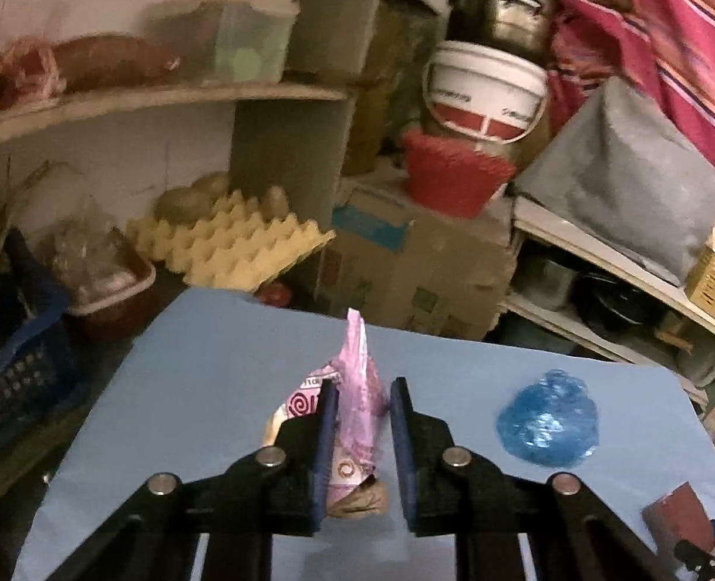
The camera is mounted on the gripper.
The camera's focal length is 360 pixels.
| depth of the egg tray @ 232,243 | 568 mm |
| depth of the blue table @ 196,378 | 281 mm |
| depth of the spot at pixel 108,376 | 323 mm |
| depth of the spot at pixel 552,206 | 783 mm |
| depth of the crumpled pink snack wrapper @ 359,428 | 108 mm |
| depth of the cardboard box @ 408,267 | 667 mm |
